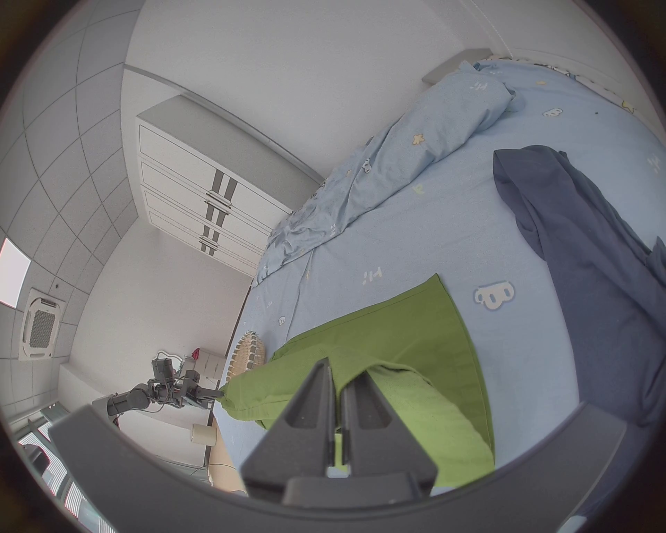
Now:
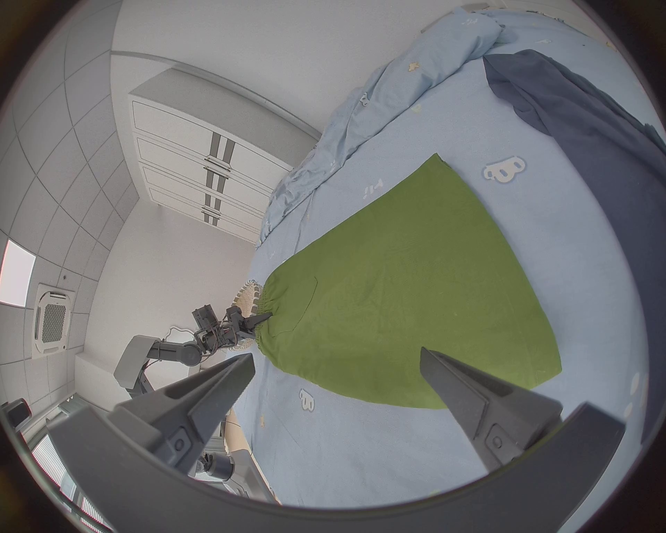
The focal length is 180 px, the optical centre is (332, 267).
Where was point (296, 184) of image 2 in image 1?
[296, 238]
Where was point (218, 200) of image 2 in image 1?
[216, 232]
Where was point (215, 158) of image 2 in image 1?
[217, 194]
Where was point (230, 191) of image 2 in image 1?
[229, 226]
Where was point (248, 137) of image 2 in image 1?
[251, 178]
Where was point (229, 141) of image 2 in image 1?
[232, 179]
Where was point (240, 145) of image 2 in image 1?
[242, 185]
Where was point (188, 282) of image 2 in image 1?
[180, 308]
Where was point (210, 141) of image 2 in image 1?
[213, 177]
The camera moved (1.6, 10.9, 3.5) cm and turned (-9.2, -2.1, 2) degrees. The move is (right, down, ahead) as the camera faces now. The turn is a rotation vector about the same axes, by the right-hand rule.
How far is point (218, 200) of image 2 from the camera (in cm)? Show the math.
Match in image 1: (216, 232)
Lens distortion: too large to triangulate
Depth ≈ 162.8 cm
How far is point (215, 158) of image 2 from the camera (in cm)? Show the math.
Match in image 1: (217, 194)
Lens distortion: too large to triangulate
Depth ≈ 113.5 cm
